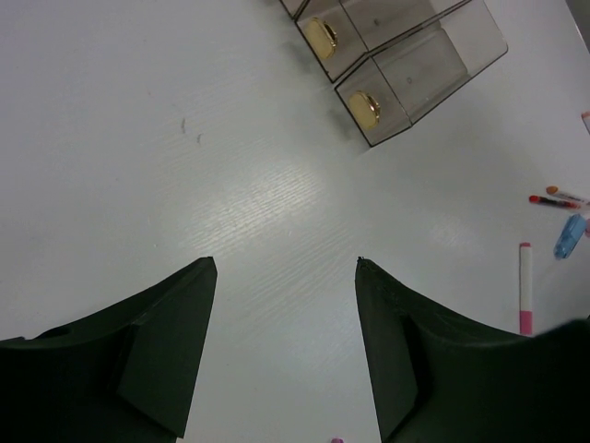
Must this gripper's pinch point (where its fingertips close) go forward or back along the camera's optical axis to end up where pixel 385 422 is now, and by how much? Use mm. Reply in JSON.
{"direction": "back", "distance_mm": 47}

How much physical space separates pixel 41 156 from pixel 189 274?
0.23 meters

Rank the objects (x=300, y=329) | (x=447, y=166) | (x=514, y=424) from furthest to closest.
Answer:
1. (x=447, y=166)
2. (x=300, y=329)
3. (x=514, y=424)

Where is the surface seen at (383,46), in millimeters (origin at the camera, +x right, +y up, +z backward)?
(85, 174, -356)

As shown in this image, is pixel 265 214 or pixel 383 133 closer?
pixel 265 214

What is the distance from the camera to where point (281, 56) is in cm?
37.4

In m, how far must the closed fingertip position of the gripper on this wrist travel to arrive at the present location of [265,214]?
0.19

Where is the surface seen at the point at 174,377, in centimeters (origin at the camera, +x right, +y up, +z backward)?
(-3.6, -4.5, -10.4)

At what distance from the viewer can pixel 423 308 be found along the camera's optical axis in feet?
0.30

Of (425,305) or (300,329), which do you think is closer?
(425,305)

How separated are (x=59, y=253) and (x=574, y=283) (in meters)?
0.65

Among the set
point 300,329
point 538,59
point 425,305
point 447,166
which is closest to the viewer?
point 425,305

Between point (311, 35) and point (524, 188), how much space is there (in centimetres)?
37.5

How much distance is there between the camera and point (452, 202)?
0.45 m

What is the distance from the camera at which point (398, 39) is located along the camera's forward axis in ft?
1.20

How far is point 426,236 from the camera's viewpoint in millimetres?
422

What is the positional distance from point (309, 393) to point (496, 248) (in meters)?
0.31

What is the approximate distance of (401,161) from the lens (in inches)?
16.61

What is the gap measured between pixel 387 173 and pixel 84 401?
1.262 feet

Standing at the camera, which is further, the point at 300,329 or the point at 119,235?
the point at 300,329

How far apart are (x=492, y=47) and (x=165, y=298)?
521 millimetres

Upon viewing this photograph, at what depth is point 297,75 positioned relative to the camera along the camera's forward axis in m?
0.38

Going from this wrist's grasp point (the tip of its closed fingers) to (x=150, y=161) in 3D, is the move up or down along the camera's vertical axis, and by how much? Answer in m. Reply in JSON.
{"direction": "up", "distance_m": 0.070}

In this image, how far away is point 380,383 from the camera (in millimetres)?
108

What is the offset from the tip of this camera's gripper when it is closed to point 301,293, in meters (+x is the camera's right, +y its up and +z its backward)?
(0.010, -0.050, -0.194)

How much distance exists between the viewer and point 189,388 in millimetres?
118

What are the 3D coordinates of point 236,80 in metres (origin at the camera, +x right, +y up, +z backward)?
(-0.060, 0.136, -0.348)
